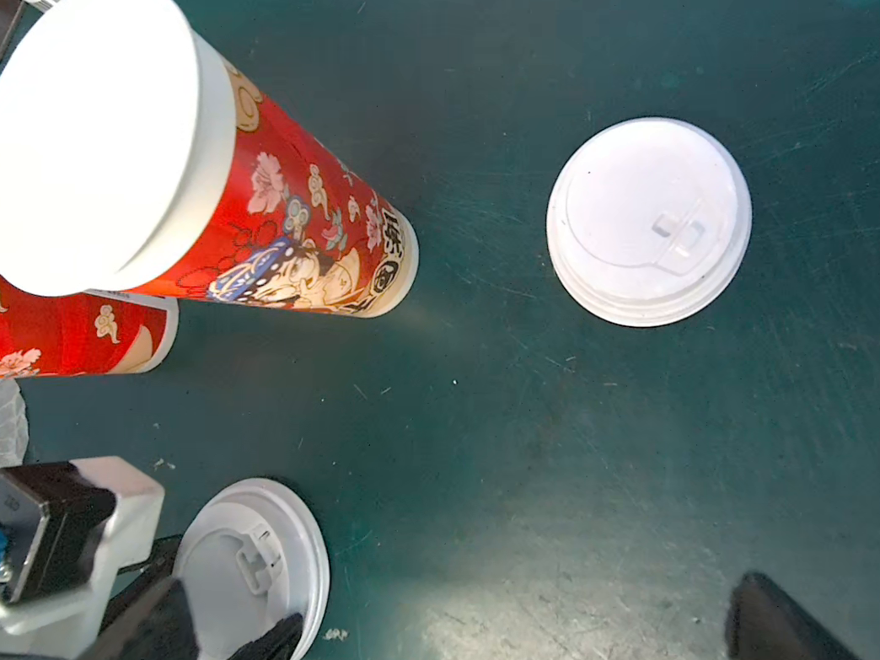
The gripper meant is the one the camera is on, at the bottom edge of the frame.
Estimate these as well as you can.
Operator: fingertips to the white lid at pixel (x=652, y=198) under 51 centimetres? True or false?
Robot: true
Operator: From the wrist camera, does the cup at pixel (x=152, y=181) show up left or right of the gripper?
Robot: left
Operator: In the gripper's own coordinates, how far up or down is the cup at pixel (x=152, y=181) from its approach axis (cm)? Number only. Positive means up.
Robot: 4.6
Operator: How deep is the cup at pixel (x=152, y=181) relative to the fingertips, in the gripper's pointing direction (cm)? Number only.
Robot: 8.6
